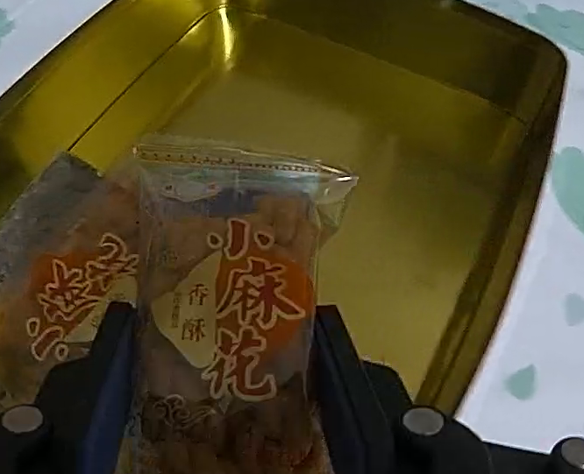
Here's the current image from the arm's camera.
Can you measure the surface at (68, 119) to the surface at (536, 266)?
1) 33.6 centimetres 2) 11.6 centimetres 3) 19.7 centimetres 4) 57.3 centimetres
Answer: 3)
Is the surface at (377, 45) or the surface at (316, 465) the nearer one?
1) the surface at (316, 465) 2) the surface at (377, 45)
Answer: 1)
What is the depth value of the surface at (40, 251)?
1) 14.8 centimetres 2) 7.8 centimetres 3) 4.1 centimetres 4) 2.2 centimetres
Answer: 1)
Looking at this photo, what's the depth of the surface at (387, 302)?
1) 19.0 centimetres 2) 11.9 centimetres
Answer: 1)
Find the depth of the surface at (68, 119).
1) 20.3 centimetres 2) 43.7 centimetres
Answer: 1)
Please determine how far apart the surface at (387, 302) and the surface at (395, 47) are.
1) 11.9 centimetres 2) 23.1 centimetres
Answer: 1)
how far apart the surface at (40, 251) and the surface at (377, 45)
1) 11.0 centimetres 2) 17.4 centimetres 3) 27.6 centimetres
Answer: 2)
